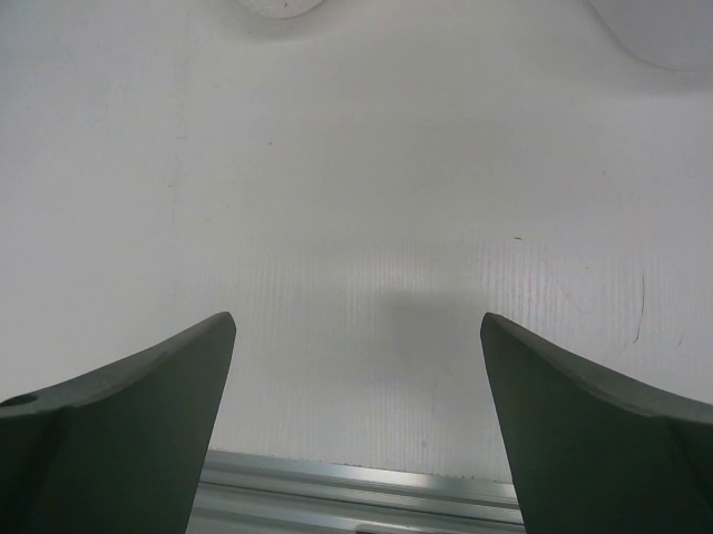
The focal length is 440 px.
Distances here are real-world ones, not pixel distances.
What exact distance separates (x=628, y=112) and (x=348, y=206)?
0.704 ft

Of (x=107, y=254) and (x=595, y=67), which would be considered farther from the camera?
(x=107, y=254)

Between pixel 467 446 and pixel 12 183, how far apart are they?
18.80 inches

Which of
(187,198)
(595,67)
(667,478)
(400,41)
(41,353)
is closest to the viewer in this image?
(667,478)

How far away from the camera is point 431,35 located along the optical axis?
0.339m

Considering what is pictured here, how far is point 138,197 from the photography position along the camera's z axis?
1.271 ft

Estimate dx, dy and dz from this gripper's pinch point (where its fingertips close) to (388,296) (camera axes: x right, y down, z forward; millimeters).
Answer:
(25, 1, 190)

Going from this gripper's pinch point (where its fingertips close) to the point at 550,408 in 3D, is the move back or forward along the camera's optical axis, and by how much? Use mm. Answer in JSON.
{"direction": "back", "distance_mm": 54}

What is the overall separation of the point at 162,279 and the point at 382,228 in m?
0.199

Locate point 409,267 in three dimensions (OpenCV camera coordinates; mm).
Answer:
(40, -4, 337)

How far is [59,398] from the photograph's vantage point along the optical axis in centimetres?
7.4

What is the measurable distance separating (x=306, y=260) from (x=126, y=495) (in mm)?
276

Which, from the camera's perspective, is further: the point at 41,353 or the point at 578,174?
the point at 41,353

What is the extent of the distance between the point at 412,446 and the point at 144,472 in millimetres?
274

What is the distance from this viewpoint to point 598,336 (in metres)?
0.307

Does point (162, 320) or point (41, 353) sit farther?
point (41, 353)

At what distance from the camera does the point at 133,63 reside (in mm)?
394

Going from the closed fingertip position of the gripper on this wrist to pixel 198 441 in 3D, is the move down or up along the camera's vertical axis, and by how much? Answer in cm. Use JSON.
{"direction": "down", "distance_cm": 2.9}

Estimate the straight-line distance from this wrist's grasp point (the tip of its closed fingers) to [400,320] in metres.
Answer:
0.192

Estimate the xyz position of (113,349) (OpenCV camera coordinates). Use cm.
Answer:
(-22.0, 7.0, 38.8)

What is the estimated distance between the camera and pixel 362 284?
344 millimetres

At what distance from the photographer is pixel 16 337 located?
40.9 centimetres

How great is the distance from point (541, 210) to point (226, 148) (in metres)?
0.261

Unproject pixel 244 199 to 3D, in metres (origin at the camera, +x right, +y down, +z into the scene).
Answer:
(-0.096, -0.062, 0.367)

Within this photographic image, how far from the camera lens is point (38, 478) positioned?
0.061 metres

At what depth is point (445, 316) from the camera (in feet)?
1.083

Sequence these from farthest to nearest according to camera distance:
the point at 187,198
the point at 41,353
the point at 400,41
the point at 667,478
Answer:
the point at 41,353 > the point at 187,198 > the point at 400,41 > the point at 667,478
